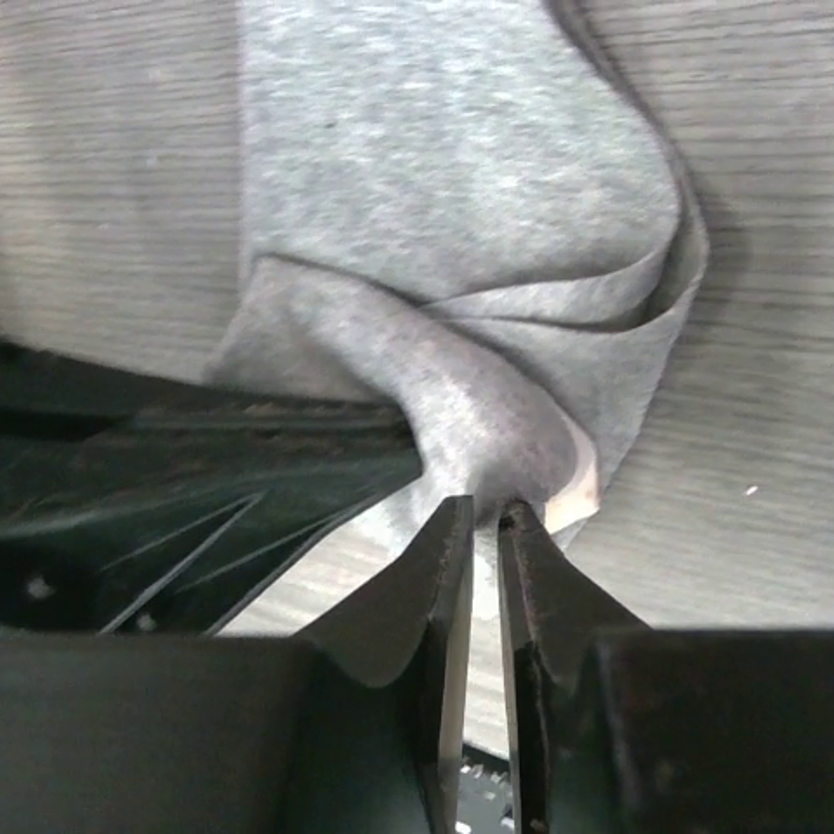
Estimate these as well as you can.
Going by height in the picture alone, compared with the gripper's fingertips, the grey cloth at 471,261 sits higher.
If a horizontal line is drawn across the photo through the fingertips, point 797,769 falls below it.
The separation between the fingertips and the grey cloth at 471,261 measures 6 cm.
